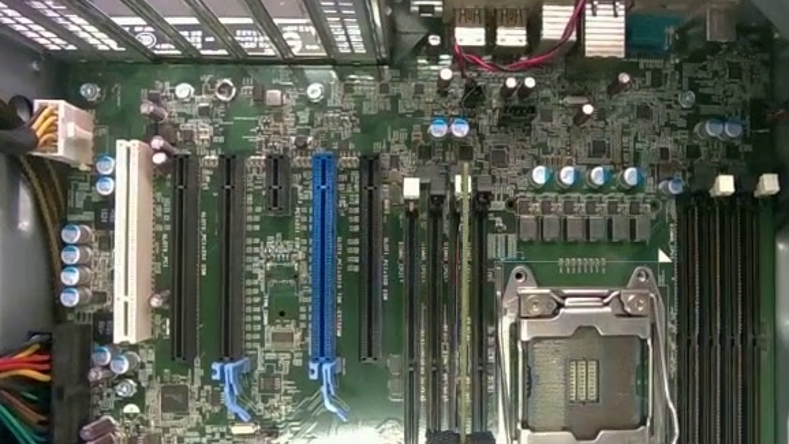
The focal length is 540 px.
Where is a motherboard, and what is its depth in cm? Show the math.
Position in the image: (350, 262)
Edges: (67, 310), (771, 290)
Size in the image = sqrt((771 - 67)^2 + (310 - 290)^2) = 704 px
True size ≈ 31.7 cm
Depth = focal length * true size / size in the image = 540 * 31.7 / 704 = 24.3 cm
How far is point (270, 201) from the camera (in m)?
0.23
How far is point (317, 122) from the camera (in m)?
0.24
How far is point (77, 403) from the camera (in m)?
0.22
